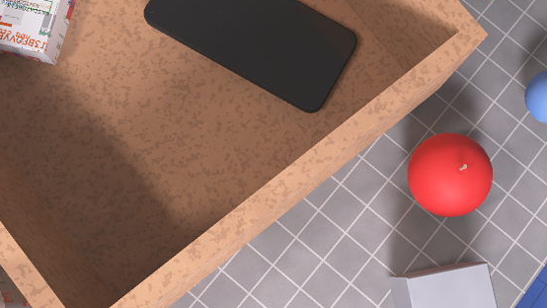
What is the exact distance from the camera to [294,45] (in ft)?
1.609

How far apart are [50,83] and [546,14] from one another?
1.311 ft

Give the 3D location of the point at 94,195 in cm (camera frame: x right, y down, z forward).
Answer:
(-13.0, 3.0, 47.7)

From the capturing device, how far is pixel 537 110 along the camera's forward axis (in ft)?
1.526

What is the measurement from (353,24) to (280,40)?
62 mm

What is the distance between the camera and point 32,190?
0.471 metres

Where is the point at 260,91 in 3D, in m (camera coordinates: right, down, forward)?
(-0.010, -0.049, 0.492)

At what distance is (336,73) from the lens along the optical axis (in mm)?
487

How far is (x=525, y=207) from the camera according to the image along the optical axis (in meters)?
0.479

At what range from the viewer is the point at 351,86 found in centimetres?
49.3

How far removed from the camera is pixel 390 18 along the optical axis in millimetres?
453

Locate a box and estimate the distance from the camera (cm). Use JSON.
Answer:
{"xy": [7, 8], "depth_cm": 47.3}

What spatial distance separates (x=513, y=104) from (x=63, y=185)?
13.84 inches

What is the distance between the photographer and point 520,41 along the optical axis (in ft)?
1.654
